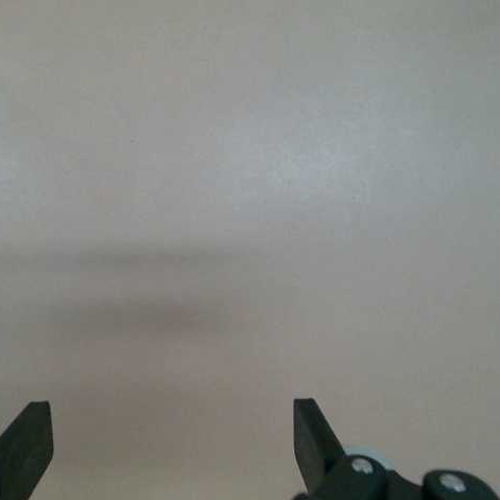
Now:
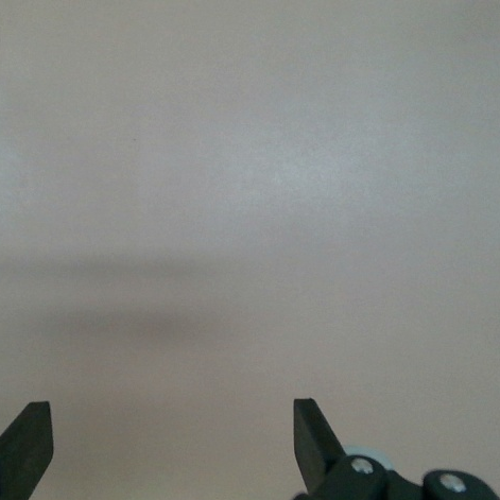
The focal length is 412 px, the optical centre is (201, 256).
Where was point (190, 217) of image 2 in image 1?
[189, 217]
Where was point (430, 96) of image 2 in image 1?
[431, 89]
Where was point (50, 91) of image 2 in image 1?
[46, 95]
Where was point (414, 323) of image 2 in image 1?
[418, 320]
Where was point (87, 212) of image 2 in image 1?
[87, 215]
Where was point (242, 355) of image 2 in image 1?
[245, 354]
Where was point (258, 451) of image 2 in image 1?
[262, 449]
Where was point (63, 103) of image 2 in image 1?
[59, 106]
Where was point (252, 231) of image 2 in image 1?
[252, 231]
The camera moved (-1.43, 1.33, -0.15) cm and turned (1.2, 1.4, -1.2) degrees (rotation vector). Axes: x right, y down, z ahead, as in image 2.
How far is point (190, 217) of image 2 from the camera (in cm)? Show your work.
Match in image 1: (189, 217)
Lens distortion: small
With the camera's turn undone = (189, 217) rotated by (-1.2, -1.4, 1.2) degrees = (180, 225)
Disparity in x = 180 - 190 = -10 px
Pixels from centre = 180 - 201 = -21 px
Depth = (focal length * move right - pixels from centre * move ahead) / disparity = (412 * (-1.43) - (-21) * (-0.15)) / (-10) = (-589.16 - 3.15) / (-10) = -592.31 / (-10) = 59.2 cm
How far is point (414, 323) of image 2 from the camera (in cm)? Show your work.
Match in image 1: (418, 320)
Lens distortion: small
With the camera's turn undone = (418, 320) rotated by (-1.2, -1.4, 1.2) degrees = (405, 332)
Disparity in x = 405 - 414 = -9 px, too small to triangulate
Depth by eye ≈ 59.5 cm
